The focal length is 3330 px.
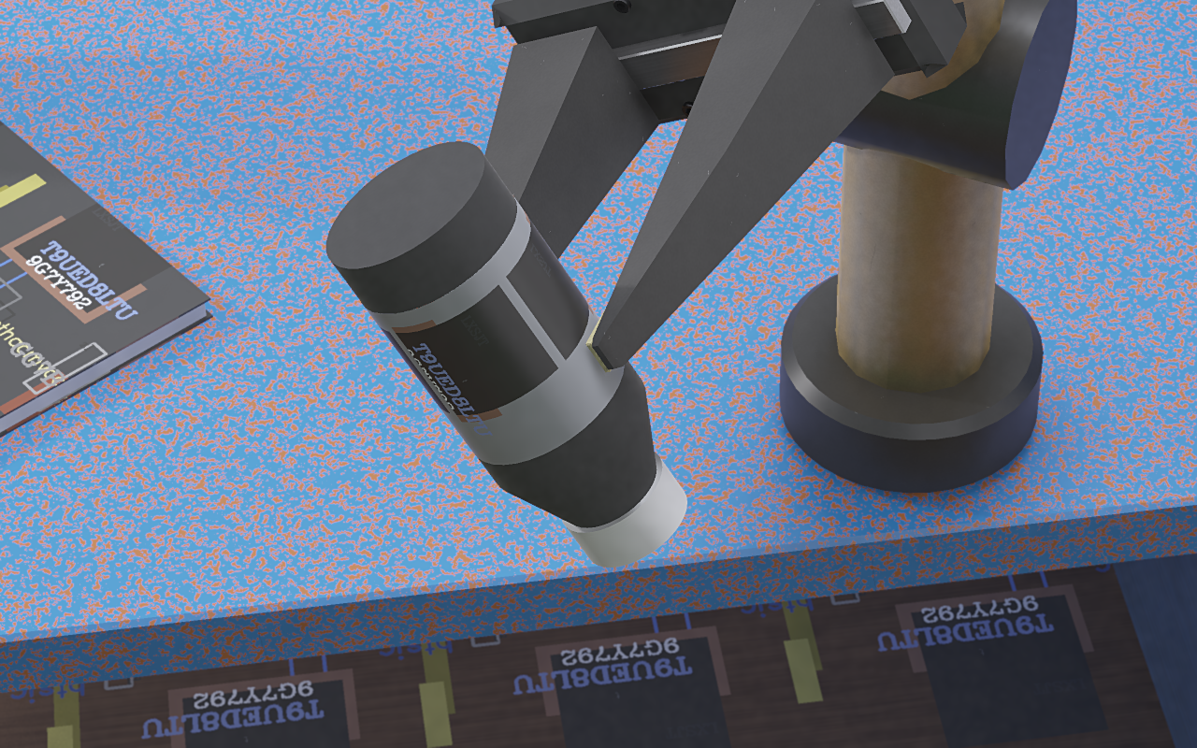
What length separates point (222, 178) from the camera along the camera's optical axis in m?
1.334

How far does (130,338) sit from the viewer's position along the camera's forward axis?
125.3cm

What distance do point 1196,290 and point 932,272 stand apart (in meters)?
0.171

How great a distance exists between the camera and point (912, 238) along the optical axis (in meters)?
1.139

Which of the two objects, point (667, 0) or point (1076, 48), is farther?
point (1076, 48)

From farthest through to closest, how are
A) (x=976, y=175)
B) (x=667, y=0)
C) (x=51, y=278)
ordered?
(x=51, y=278), (x=976, y=175), (x=667, y=0)

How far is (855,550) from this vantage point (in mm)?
1189

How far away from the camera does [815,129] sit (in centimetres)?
85.7

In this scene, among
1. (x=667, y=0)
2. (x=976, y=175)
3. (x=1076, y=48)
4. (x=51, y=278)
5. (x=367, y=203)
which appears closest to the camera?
(x=367, y=203)

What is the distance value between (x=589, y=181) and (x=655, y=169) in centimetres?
43.7

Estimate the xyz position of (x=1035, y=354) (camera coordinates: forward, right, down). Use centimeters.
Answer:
(120.3, 15.8, -0.7)

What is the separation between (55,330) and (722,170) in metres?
0.485

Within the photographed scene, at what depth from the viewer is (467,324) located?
794 mm

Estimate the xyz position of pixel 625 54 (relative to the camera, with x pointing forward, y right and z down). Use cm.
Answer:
(91.4, 0.7, -8.8)

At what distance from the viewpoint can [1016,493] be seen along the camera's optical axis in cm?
120.0

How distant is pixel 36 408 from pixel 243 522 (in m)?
0.099

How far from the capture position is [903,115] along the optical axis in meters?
1.091

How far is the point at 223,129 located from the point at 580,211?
1.606ft

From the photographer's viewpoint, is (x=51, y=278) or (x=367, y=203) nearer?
(x=367, y=203)

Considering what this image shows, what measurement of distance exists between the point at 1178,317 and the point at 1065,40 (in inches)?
7.18

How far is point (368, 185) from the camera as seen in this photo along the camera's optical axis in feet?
2.685

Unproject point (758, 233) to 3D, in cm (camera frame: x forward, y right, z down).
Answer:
(130.4, 6.3, -5.5)
